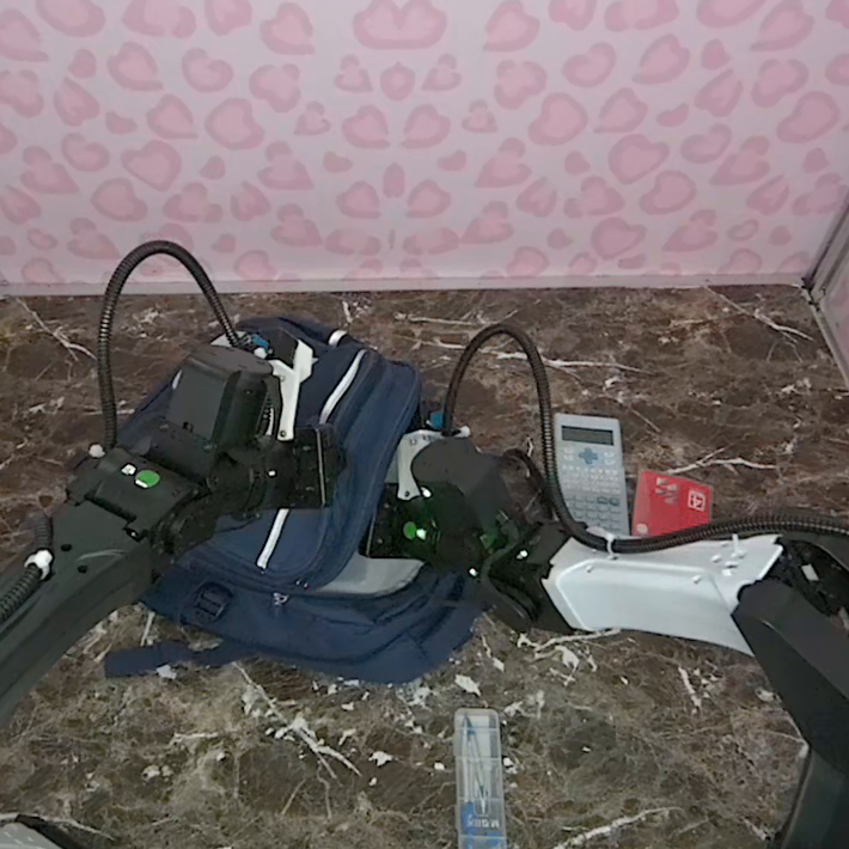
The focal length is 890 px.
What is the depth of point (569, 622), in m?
0.666
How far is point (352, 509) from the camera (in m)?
0.789
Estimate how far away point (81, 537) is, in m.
0.535
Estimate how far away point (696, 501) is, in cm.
100.6
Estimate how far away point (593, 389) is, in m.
1.123
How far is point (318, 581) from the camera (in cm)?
79.9
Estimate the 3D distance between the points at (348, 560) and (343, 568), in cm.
0.8
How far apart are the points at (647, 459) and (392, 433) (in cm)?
41.5
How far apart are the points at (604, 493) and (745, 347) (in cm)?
33.2
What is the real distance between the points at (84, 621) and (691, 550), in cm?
37.8
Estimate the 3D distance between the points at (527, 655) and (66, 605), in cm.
54.7
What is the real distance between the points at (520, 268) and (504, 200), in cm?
12.7
